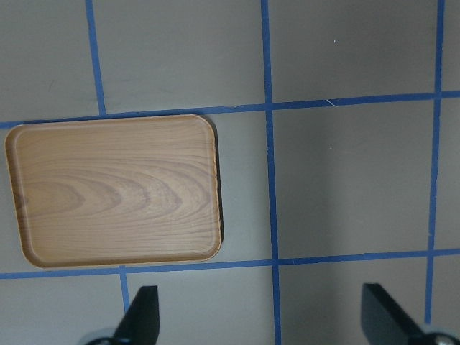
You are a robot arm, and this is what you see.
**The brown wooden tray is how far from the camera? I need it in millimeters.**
503 mm

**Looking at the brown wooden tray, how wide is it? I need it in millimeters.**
310 mm

